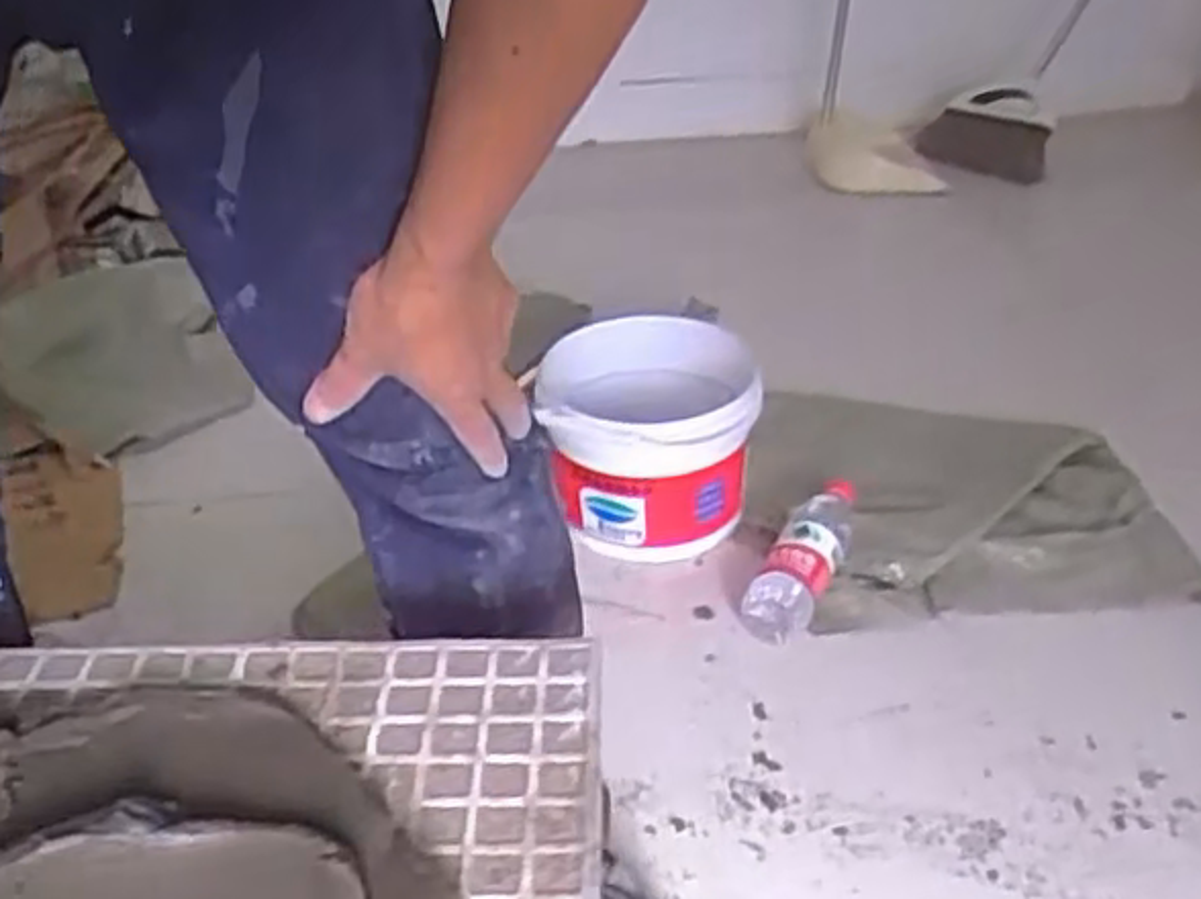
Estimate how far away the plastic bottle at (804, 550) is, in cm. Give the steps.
Edge pixels: (845, 480), (761, 639)
True size ≈ 17.9 cm
Size in pixels = √((845 − 761)² + (639 − 480)²) = 180 px
Focal length ≈ 1240 px
Distance from the camera = focal length × true size / size in pixels = 1240 × 17.9 / 180 = 123.3 cm
